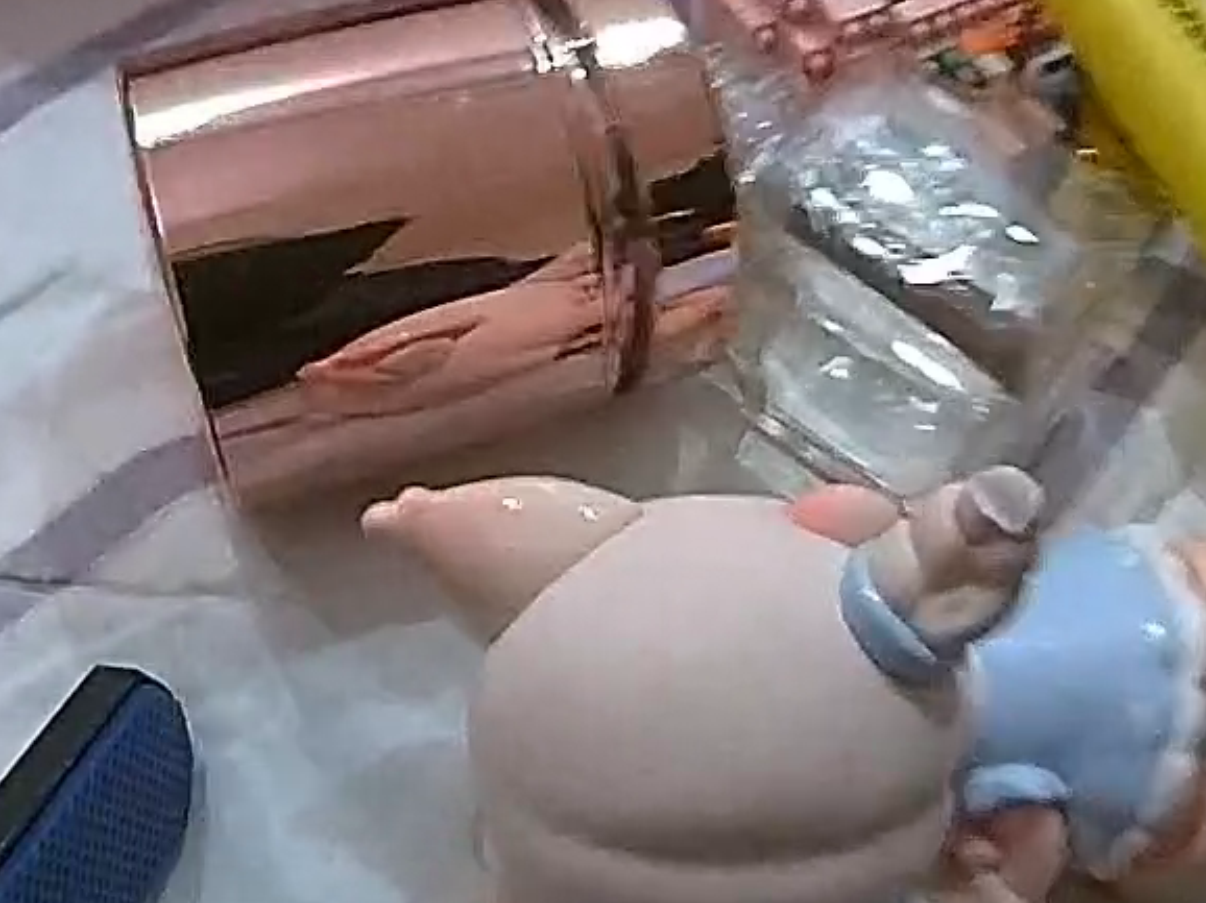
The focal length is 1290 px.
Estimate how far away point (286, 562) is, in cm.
12.2
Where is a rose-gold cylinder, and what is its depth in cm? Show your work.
Position in the image: (443, 222)
Opposite edges: (169, 293), (725, 154)
Apparent size = √((725 - 169)² + (293 - 154)²) = 573 px
True size ≈ 5.0 cm
Depth = focal length · true size / apparent size = 1290 · 5.0 / 573 = 11.3 cm
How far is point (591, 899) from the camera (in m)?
0.088
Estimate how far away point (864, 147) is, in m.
0.152
